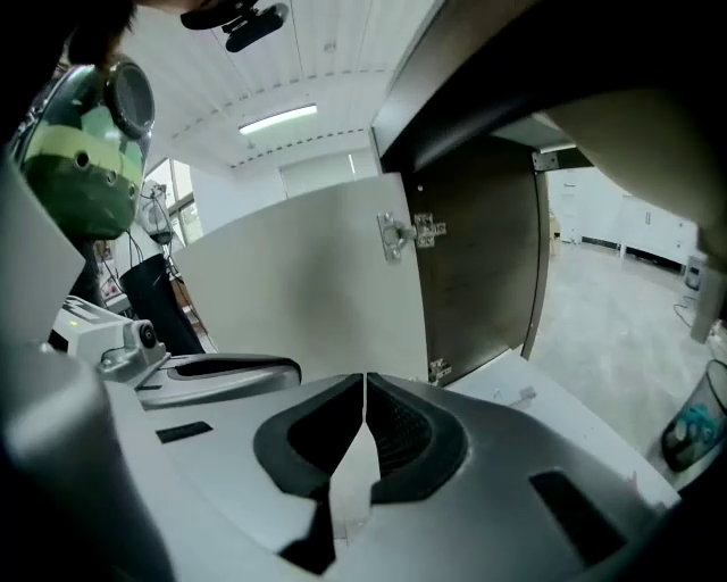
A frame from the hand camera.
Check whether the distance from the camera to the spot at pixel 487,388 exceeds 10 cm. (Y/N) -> Y
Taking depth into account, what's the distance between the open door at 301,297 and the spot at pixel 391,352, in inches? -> Close to 6.0 in.
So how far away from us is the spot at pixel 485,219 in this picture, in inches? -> Maybe 10.3 in.
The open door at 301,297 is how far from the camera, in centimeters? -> Roughly 22.8 cm from the viewpoint.
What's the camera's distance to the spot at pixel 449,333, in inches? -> Close to 12.2 in.
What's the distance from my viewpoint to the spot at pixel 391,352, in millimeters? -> Estimated at 244 mm.
